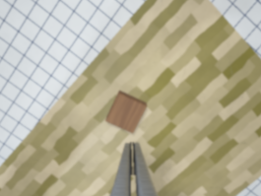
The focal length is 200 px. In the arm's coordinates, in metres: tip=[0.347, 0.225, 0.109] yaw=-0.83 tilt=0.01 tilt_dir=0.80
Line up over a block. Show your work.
Block: at (126, 111)
Where the gripper would land: (131, 111)
Error right in the image ~ -0.006 m
Error up in the image ~ -0.001 m
Image right, in the arm's axes = (cos(yaw), sin(yaw)) = (cos(-0.83), sin(-0.83)) = (0.675, -0.738)
Image up, in the arm's axes = (-sin(yaw), cos(yaw)) = (0.738, 0.675)
Move = error right * image right + error up * image up = -0.006 * (0.675, -0.738) + (-0.001) * (0.738, 0.675) = (-0.005, 0.004) m
Target = tip + move = (0.347, 0.225) + (-0.005, 0.004) = (0.342, 0.229) m
Distance to move = sqrt((-0.005)**2 + 0.004**2) = 0.006 m
Already lined up (within 0.02 m)? 0.006 < 0.02, so yes
